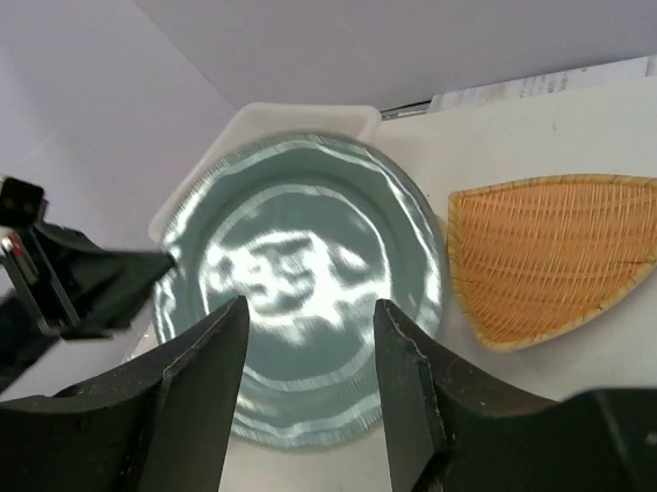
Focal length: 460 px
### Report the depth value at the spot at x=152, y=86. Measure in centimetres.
I'd say 90 cm.

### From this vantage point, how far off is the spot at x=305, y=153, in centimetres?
Approximately 33 cm.

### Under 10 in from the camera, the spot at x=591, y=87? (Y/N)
N

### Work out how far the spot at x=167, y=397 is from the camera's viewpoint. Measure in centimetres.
That's 8 cm.

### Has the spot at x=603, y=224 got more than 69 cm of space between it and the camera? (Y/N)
N

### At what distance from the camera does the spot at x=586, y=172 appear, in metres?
0.49 m.

